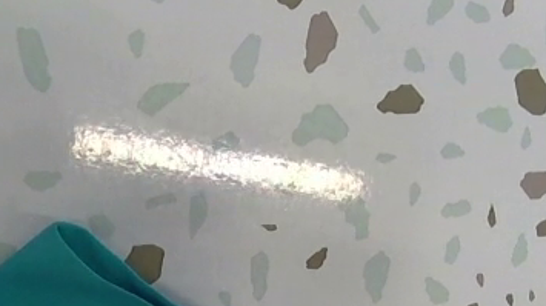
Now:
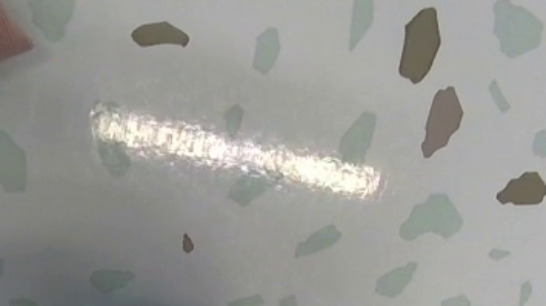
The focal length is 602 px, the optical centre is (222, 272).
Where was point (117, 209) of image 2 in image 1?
[43, 119]
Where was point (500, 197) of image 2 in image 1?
[380, 107]
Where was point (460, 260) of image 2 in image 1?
[350, 163]
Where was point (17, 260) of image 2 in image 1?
out of view
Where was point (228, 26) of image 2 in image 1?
out of view
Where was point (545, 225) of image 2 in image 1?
[425, 132]
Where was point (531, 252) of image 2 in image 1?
[415, 156]
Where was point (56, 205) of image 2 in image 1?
out of view
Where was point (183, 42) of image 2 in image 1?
out of view
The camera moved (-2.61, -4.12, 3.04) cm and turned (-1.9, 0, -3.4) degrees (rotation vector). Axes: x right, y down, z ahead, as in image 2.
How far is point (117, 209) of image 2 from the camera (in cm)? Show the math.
Same point in image 1: (43, 119)
Lens distortion: small
Without the rotation = (43, 119) rotated by (1.9, 0, 3.4) degrees = (51, 87)
Parallax in y = 87 - 209 = -122 px
Pixels from centre = 87 - 272 = -185 px
Depth = (focal length * move down - pixels from centre * move ahead) / parallax = (602 * (-4.12) - (-185) * 3.04) / (-122) = (-2480.24 - (-562.4)) / (-122) = -1917.84 / (-122) = 15.7 cm
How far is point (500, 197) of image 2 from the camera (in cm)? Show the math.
Same point in image 1: (380, 107)
Lens distortion: small
Without the rotation = (380, 107) rotated by (1.9, 0, 3.4) degrees = (392, 95)
Parallax in x = 392 - 500 = -108 px
Pixels from centre = 392 - 222 = 170 px
Depth = (focal length * move right - pixels from centre * move ahead) / parallax = (602 * (-2.61) - 170 * 3.04) / (-108) = (-1571.22 - 516.8) / (-108) = -2088.02 / (-108) = 19.3 cm
